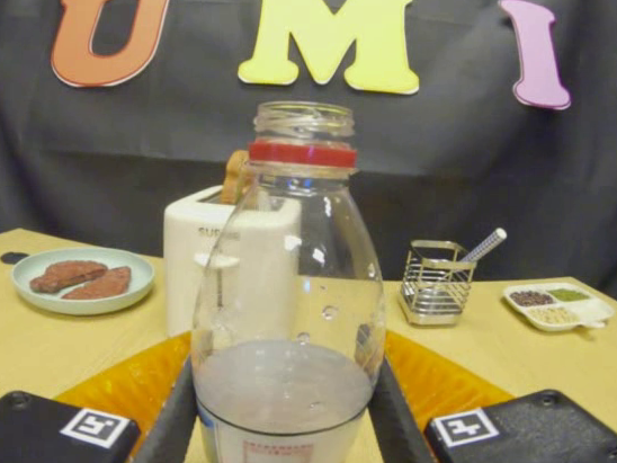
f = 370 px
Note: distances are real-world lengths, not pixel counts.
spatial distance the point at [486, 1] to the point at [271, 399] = 85 cm
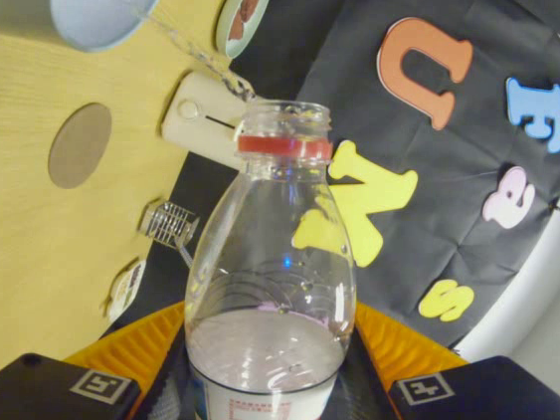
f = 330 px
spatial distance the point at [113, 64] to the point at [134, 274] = 50 cm
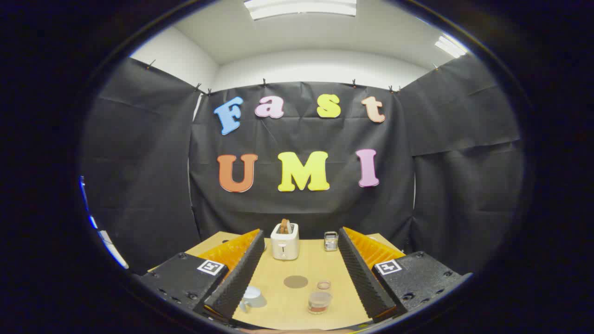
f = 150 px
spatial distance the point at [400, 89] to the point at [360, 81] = 39 cm
